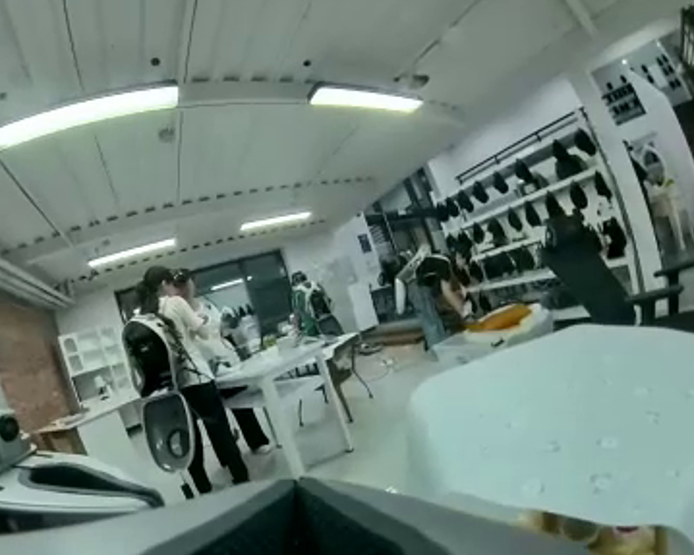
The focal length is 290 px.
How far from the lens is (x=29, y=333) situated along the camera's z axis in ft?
8.341

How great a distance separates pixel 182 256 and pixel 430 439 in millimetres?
5156

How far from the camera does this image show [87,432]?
5.508 feet

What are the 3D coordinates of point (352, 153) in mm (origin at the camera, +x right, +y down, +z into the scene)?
(111, -1738, 4085)

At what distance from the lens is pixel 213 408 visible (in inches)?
55.82

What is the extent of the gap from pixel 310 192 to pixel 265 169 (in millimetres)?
1239

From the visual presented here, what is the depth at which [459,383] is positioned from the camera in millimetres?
645

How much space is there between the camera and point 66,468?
0.104 m

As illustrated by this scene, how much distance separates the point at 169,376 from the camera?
1356 mm

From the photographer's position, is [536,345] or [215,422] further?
[215,422]

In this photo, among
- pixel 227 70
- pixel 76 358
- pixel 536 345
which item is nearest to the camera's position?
pixel 536 345

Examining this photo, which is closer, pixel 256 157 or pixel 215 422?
pixel 215 422

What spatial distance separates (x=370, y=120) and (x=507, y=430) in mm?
3667

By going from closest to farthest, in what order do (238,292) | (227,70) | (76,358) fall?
(227,70) < (76,358) < (238,292)

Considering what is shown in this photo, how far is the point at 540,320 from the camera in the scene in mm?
2690

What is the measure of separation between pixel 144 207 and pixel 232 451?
3161mm

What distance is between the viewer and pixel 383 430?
196.9 centimetres

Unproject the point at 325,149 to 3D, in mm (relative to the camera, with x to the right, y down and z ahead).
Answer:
(-238, -1658, 3732)

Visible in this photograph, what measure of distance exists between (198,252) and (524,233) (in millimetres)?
4820

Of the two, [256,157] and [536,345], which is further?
[256,157]

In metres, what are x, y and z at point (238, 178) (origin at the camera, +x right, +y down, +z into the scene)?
(-1.334, -1.300, 3.541)

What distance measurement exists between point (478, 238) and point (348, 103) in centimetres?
211.9

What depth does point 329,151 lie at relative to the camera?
150.12 inches
